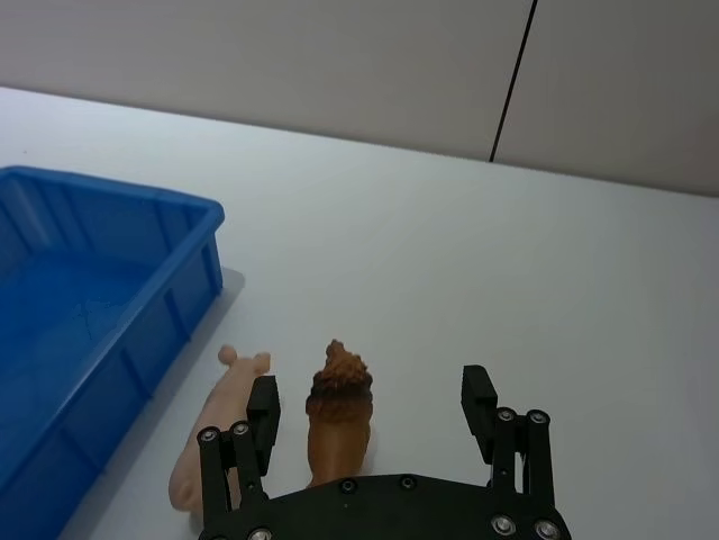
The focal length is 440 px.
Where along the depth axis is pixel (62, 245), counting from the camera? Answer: approx. 36.3 cm
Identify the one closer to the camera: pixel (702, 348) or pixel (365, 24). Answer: pixel (702, 348)
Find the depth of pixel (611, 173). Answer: approx. 50.0 cm
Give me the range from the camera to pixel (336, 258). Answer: approx. 38.2 cm
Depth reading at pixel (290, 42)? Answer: approx. 48.9 cm
